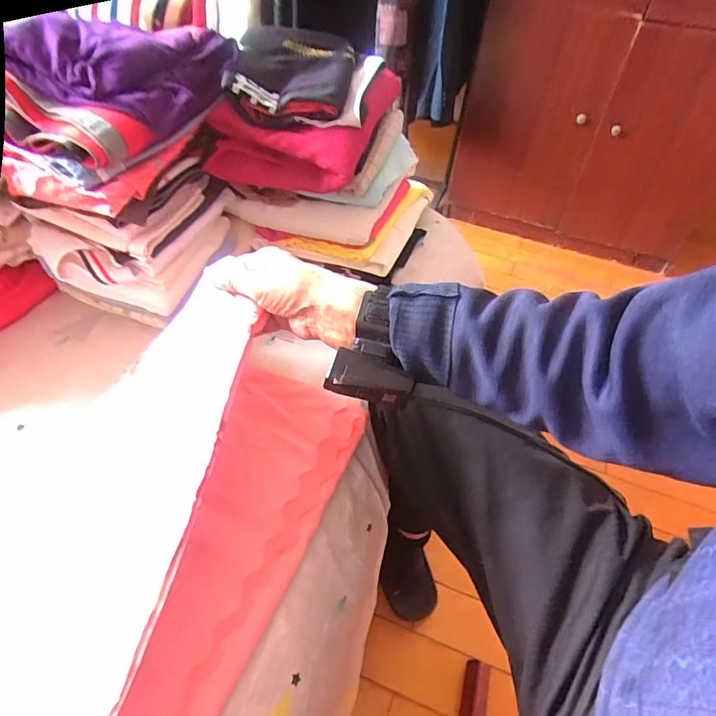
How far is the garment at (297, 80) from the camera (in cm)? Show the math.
Edges: (226, 75), (353, 75)
Physical size ≈ 18.7 cm
Size in the image = 353 - 226 = 127 px
Focal length ≈ 480 px
Depth = focal length · physical size / size in the image = 480 · 18.7 / 127 = 70.7 cm
